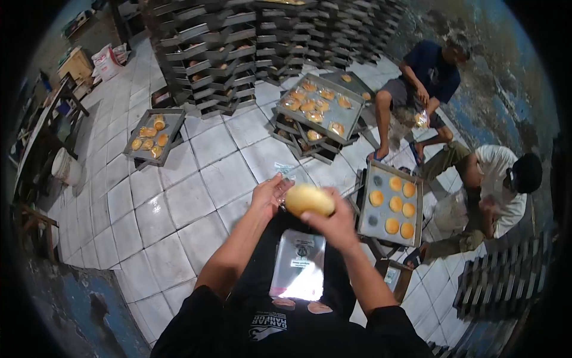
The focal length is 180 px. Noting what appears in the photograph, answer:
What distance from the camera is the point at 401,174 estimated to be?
3.529 ft

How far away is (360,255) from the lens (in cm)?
33.5

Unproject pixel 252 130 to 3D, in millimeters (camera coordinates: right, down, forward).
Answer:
(-233, -352, 1264)

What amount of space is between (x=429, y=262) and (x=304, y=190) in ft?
4.24

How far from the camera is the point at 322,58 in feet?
5.18

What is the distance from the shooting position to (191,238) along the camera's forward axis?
3.052 feet

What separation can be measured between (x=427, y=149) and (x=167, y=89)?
8.090 feet

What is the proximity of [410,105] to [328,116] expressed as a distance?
669mm

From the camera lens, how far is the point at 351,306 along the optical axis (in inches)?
16.46

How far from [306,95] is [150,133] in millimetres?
1193

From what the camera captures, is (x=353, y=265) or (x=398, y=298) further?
(x=398, y=298)

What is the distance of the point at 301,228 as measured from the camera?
1.610ft

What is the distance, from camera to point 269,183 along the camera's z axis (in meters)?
0.48

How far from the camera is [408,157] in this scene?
4.336 feet

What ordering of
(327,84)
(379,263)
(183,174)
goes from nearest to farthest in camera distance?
(379,263) < (183,174) < (327,84)

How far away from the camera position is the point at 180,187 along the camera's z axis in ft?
3.50

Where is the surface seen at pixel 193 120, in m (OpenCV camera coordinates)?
(-0.715, -0.462, 1.242)

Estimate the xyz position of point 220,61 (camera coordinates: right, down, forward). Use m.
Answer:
(-0.386, -0.707, 0.875)

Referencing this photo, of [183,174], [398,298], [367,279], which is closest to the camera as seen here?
[367,279]

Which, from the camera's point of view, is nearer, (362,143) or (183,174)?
(183,174)

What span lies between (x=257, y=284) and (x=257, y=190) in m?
0.25

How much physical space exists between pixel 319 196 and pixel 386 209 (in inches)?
33.09

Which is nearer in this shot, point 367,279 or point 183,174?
point 367,279
